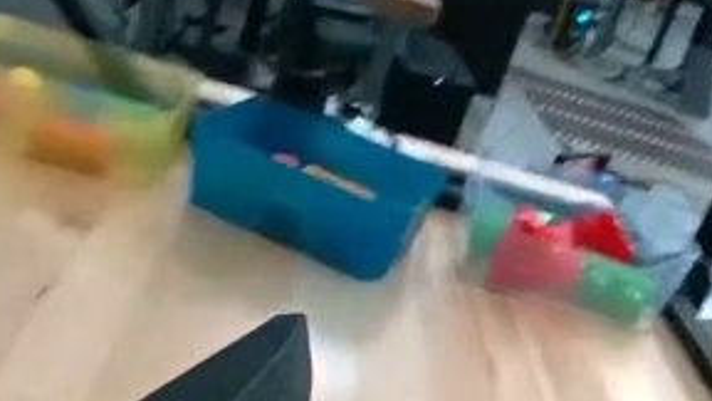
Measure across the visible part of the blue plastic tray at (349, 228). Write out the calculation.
Actual size ≈ 18.2 cm
Opposite edges: (194, 132), (416, 230)
Apparent size = √((416 − 194)² + (230 − 132)²) = 243 px
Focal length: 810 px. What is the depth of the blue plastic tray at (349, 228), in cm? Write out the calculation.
Distance from the camera = focal length × actual size ÷ apparent size = 810 × 18.2 ÷ 243 = 60.7 cm
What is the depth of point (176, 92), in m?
0.716
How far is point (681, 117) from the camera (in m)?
5.146
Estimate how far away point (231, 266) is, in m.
0.571
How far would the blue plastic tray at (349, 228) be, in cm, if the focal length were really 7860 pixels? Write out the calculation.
Distance from the camera = focal length × actual size ÷ apparent size = 7860 × 18.2 ÷ 243 = 588.7 cm
